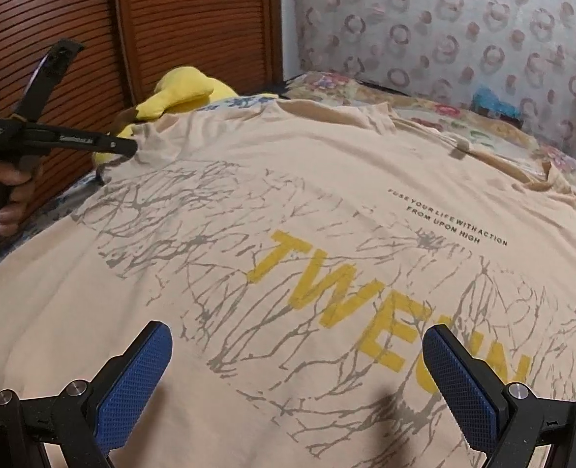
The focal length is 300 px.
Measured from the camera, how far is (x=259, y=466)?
10.0cm

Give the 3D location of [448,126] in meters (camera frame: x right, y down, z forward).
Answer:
(0.644, -0.435, 1.045)

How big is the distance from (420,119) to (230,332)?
120.9cm

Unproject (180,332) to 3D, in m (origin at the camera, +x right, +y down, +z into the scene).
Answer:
(-0.058, 0.053, 0.150)

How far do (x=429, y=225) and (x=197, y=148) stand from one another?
235 mm

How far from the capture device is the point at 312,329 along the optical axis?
0.151m

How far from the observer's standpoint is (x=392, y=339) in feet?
0.473

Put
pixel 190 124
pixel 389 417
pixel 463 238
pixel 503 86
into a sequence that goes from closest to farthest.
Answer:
pixel 389 417 < pixel 463 238 < pixel 190 124 < pixel 503 86

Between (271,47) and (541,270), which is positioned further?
(271,47)

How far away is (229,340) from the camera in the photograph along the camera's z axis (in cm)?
14.7

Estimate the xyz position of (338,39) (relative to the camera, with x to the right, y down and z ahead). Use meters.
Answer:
(0.350, -1.387, 1.818)

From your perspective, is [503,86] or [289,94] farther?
[503,86]

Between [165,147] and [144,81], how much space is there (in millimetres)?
657

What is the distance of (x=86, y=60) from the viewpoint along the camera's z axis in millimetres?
594

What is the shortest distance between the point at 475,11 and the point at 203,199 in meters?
2.060

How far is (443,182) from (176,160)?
0.257 metres

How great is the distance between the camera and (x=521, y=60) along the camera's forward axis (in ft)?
4.045

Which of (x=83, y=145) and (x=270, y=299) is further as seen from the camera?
(x=83, y=145)

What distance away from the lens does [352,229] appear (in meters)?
0.207

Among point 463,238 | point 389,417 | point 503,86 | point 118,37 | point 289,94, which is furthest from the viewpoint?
point 503,86

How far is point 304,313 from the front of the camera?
0.159 meters

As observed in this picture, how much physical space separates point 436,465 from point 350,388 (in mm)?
57

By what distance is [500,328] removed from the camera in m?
0.140
